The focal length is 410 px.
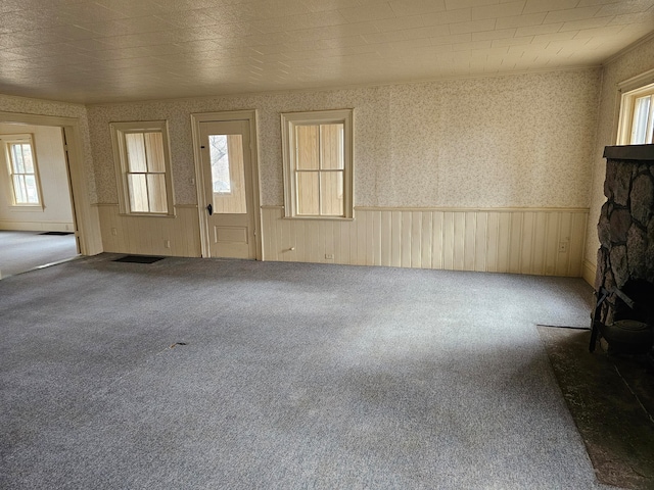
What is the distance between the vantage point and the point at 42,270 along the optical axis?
19.3 feet

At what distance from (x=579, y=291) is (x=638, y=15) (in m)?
2.71

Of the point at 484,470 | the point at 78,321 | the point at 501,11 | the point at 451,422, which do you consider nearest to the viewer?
the point at 484,470

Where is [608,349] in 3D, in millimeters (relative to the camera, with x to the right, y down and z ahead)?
(2025, 753, 2945)

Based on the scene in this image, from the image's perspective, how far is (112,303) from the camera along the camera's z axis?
436cm

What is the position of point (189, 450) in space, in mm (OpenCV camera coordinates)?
(-692, 1036, 2061)

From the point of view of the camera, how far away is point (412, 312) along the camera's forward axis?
3941 mm

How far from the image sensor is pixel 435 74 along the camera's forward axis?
15.7 ft

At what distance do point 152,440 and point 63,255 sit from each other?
5.83m

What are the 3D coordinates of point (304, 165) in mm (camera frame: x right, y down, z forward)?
(-330, -1136, 5875)

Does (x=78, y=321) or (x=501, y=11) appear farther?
(x=78, y=321)

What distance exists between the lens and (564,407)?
2363 millimetres

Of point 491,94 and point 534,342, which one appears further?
point 491,94

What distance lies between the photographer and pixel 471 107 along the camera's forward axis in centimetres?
508

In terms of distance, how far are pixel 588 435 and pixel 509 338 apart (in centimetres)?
123

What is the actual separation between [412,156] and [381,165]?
0.42 metres

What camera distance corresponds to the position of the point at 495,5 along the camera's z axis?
8.64 feet

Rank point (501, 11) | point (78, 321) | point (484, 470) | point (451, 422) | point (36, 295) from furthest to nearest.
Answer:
1. point (36, 295)
2. point (78, 321)
3. point (501, 11)
4. point (451, 422)
5. point (484, 470)

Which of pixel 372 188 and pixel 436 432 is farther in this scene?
pixel 372 188

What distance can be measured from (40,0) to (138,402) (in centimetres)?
243

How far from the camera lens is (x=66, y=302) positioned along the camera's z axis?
4.43m

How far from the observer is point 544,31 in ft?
10.6

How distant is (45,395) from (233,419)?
50.4 inches
